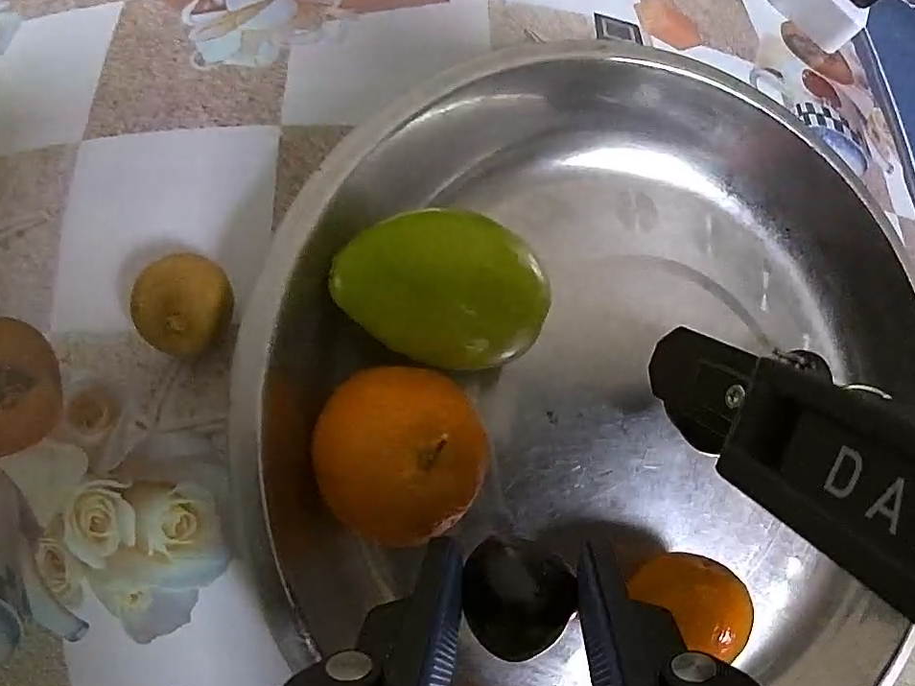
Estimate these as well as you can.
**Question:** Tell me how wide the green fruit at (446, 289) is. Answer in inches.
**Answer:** Best guess: 1.9 in.

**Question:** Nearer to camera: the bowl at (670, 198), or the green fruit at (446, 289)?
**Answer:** The green fruit sits closer.

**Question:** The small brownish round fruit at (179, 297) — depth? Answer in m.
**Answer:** The camera is 0.120 m from the small brownish round fruit at (179, 297).

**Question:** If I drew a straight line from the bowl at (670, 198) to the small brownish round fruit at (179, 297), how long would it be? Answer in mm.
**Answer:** Close to 153 mm.

